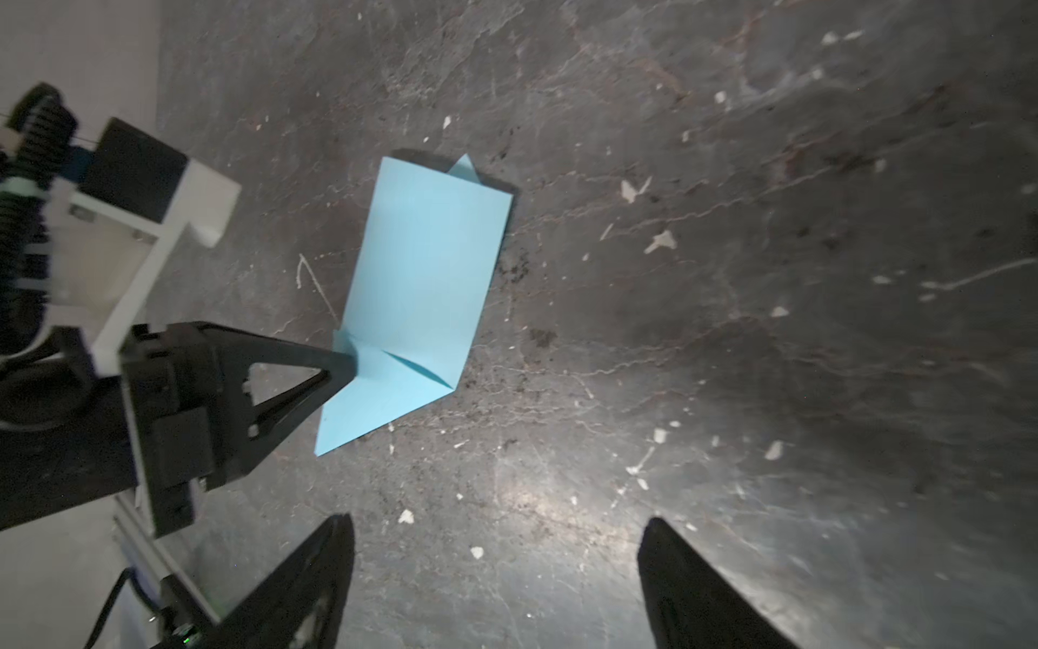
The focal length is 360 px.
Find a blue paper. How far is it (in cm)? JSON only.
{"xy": [434, 231], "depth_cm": 20.7}
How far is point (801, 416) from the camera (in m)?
0.12
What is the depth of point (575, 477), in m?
0.16
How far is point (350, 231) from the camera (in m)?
0.25
